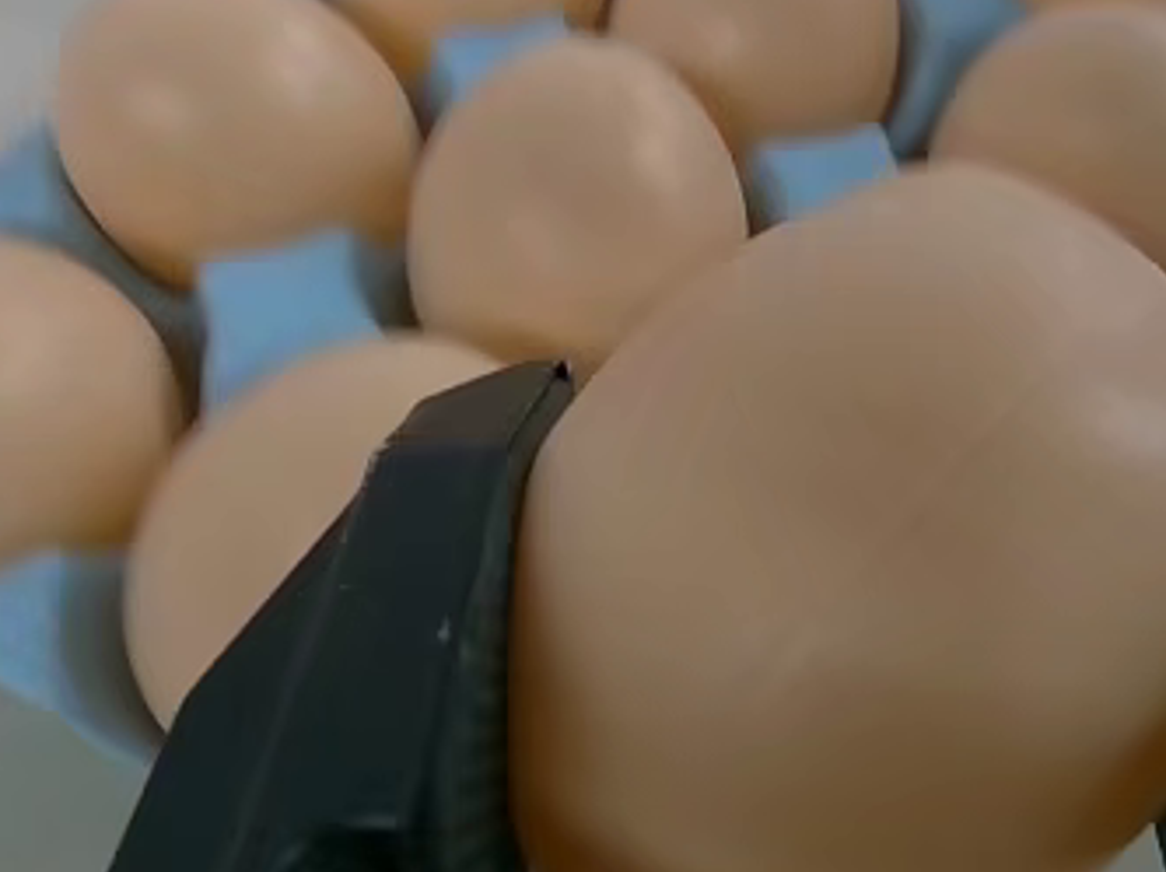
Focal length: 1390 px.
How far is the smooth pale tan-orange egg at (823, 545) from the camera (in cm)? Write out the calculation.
Physical size ≈ 3.8 cm
Edge pixels: (635, 333), (1105, 862)
Apparent size = √((1105 − 635)² + (862 − 333)²) = 708 px
Depth = focal length × physical size ÷ apparent size = 1390 × 3.8 ÷ 708 = 7.5 cm
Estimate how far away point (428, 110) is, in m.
0.182
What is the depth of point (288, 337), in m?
0.146
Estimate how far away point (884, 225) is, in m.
0.079
